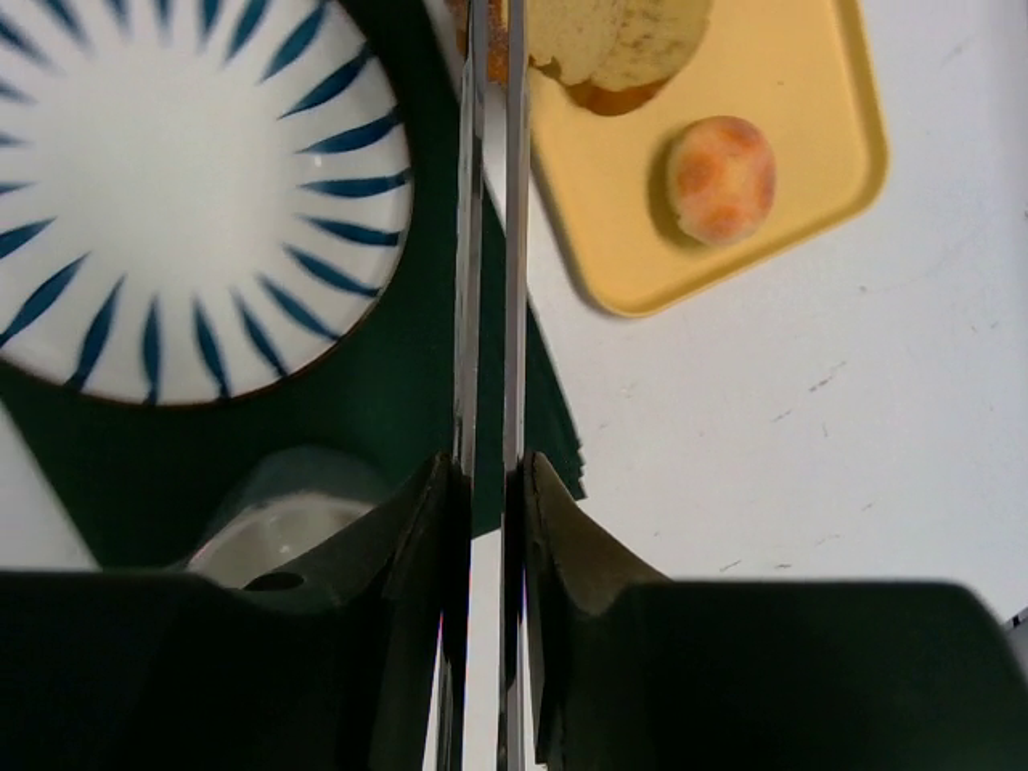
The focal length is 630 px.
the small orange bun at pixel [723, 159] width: 59 mm
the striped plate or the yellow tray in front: the striped plate
